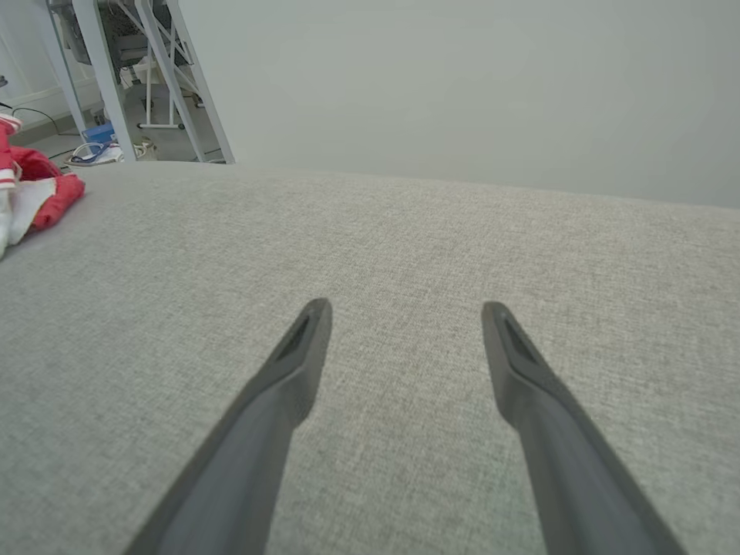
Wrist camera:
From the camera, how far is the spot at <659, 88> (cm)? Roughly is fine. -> 37cm
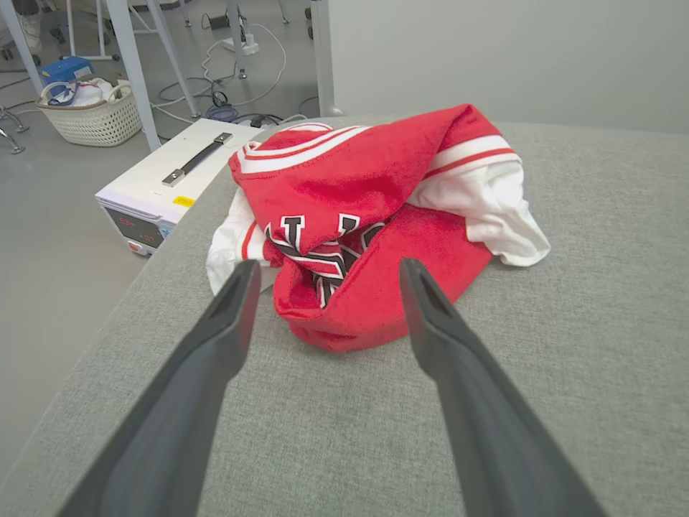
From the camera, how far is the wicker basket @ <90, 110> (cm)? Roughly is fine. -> 100cm
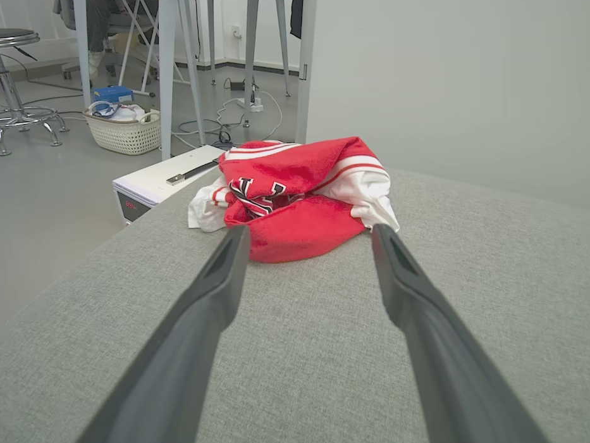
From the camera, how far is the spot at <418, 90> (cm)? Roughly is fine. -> 63cm
